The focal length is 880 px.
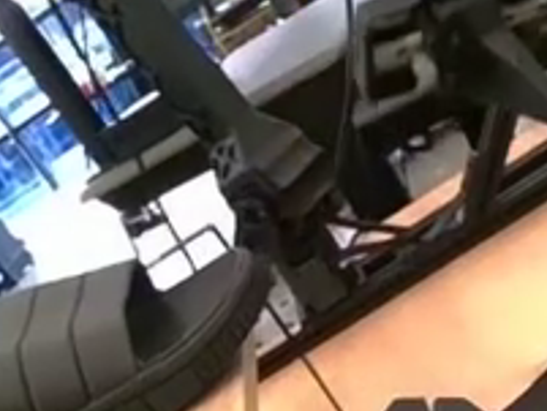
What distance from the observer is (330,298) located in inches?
28.91

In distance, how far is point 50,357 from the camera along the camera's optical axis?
40.0 centimetres

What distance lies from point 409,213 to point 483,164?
14.0 centimetres

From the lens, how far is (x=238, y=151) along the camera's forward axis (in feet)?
2.248

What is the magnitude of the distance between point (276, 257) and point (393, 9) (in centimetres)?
31.9

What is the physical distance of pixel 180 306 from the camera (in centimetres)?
43.8

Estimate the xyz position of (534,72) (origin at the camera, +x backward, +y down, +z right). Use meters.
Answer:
(-0.410, -0.062, 0.123)

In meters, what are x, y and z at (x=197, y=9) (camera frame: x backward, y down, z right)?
(-1.204, -0.258, -0.098)

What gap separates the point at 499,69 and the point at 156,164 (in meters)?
0.822

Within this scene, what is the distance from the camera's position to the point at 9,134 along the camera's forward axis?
5.504 metres

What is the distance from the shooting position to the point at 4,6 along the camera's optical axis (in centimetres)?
126.3

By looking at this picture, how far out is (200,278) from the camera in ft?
1.479

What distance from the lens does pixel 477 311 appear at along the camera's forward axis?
63.8 cm

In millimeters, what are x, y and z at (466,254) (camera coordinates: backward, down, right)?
(-732, 42, 164)

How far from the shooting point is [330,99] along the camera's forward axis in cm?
104.9
